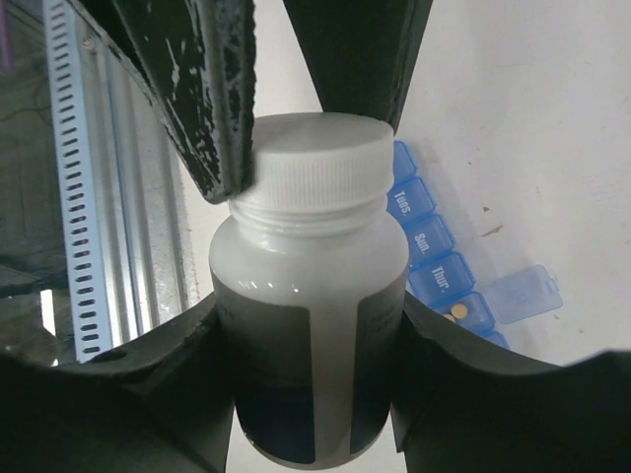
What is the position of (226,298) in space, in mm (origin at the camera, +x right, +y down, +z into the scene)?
(-21, 14, 88)

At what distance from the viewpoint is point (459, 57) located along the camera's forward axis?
11.19 inches

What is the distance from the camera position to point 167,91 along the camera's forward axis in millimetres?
69

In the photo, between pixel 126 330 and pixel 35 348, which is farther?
pixel 35 348

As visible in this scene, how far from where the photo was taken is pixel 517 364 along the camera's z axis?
0.067m

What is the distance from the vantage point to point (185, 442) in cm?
8.1

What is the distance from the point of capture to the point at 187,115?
0.068 metres

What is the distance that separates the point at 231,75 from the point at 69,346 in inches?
14.66

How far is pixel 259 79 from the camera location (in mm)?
318

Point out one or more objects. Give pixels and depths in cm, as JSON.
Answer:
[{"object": "white bottle", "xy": [314, 247], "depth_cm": 7.8}]

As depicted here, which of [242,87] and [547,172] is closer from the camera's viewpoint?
[242,87]

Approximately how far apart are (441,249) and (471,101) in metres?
0.116

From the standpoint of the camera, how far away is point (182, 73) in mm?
63

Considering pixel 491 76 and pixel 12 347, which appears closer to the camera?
pixel 491 76

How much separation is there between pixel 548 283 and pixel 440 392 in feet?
0.623

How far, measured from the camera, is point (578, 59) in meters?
0.266

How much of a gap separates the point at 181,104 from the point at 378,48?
0.146ft

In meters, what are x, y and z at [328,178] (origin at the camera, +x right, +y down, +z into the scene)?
(0.002, -0.011, 0.072)
